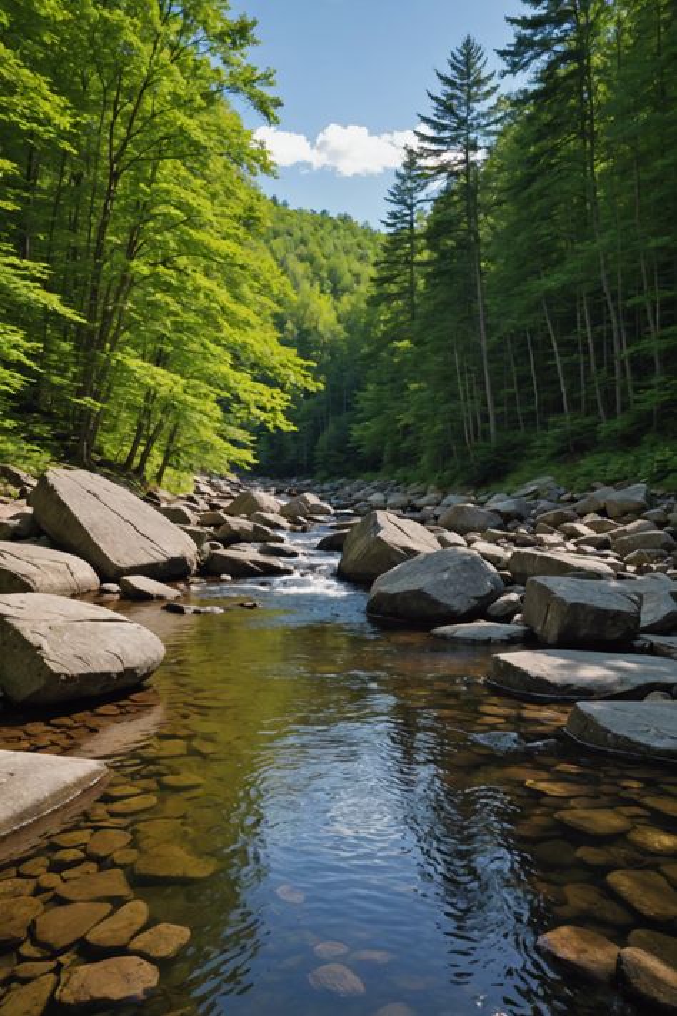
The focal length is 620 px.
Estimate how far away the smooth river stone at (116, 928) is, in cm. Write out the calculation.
Edge pixels: (90, 946), (145, 903)
Actual size ≈ 25.8 cm
Size in pixels = √((145 − 90)² + (946 − 903)²) = 70 px
Depth = focal length × actual size ÷ size in pixels = 620 × 25.8 ÷ 70 = 228.5 cm
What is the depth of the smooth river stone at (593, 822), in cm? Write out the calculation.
Edge pixels: (560, 822), (631, 822)
Actual size ≈ 36.4 cm
Size in pixels = 631 − 560 = 71 px
Depth = focal length × actual size ÷ size in pixels = 620 × 36.4 ÷ 71 = 317.9 cm
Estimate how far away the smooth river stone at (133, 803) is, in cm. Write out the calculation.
Edge pixels: (108, 811), (157, 799)
Actual size ≈ 26.4 cm
Size in pixels = √((157 − 108)² + (811 − 799)²) = 50 px
Depth = focal length × actual size ÷ size in pixels = 620 × 26.4 ÷ 50 = 327.4 cm
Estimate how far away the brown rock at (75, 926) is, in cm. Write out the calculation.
Edge pixels: (40, 947), (106, 903)
Actual size ≈ 29.2 cm
Size in pixels = √((106 − 40)² + (947 − 903)²) = 79 px
Depth = focal length × actual size ÷ size in pixels = 620 × 29.2 ÷ 79 = 229.2 cm
